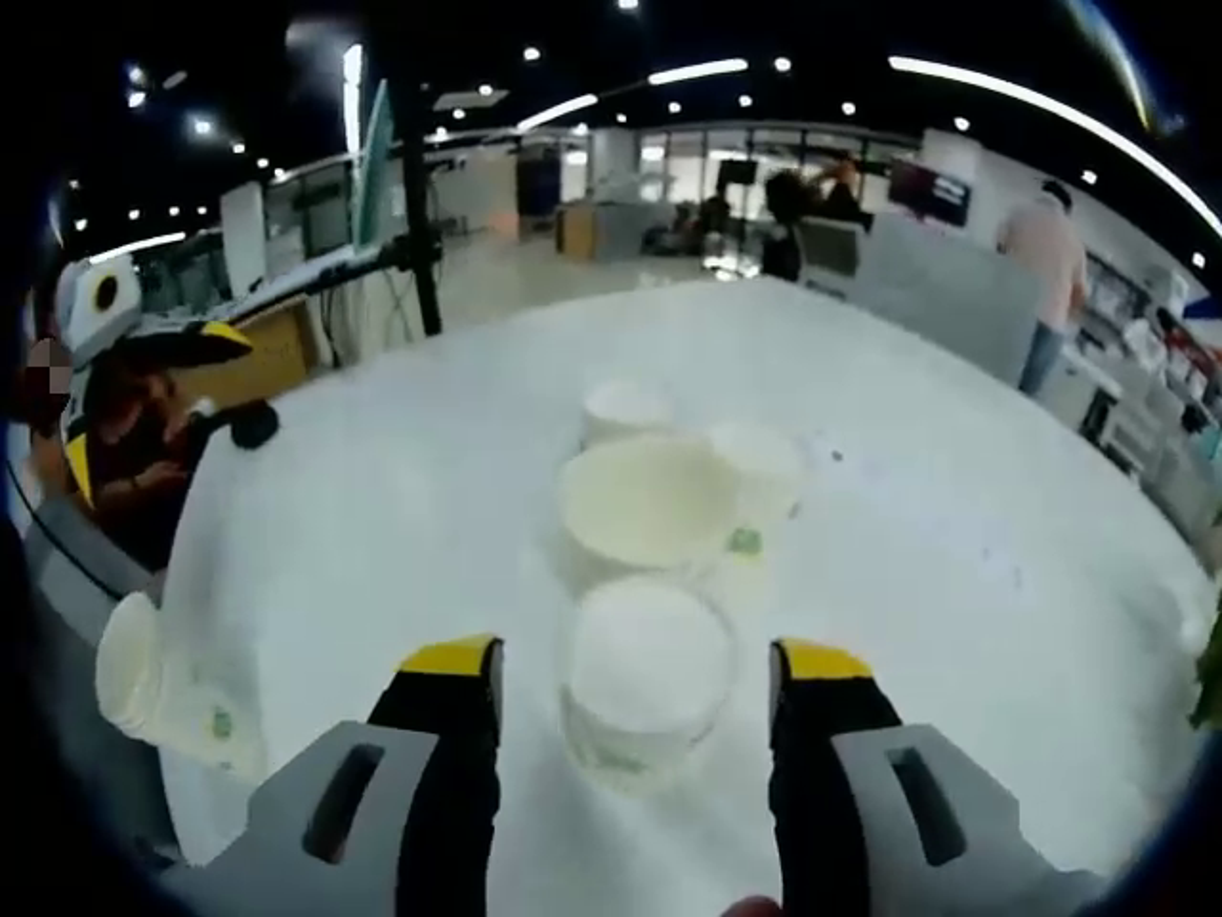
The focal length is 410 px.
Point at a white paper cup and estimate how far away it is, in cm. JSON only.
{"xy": [621, 409], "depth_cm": 20.8}
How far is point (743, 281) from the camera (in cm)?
85.6
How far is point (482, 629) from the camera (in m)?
0.192
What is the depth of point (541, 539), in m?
0.245
